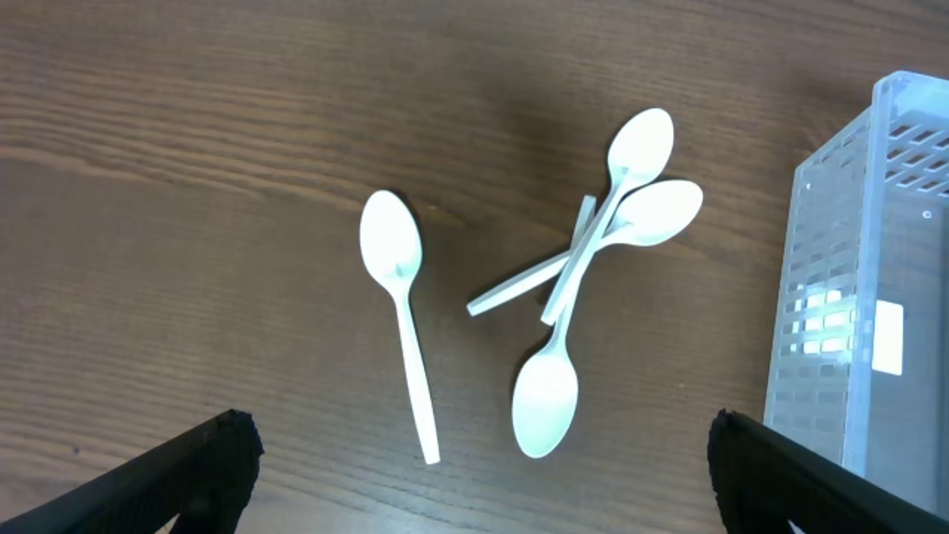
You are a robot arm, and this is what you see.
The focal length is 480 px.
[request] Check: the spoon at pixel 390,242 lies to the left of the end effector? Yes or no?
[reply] Yes.
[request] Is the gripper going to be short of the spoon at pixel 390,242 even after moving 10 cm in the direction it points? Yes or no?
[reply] Yes.
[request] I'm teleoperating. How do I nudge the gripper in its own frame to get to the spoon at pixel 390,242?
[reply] Left: 5.4 cm, down: 4.6 cm and forward: 20.8 cm.
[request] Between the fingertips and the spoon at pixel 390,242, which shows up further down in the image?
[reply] The fingertips.
